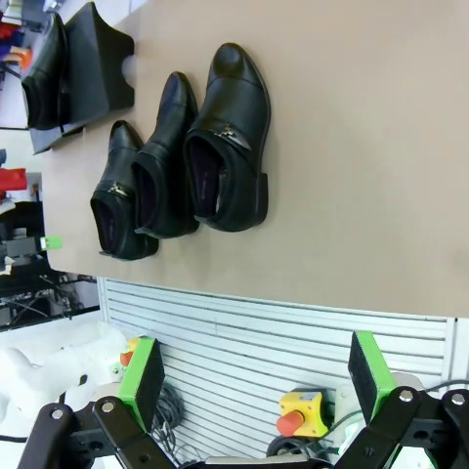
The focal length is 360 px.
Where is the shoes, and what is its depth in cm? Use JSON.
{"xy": [226, 146], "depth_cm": 41.2}
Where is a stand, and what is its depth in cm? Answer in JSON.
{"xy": [99, 60], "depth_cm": 57.4}
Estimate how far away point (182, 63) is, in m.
0.557
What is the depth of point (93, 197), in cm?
57.9
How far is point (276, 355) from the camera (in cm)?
66.8
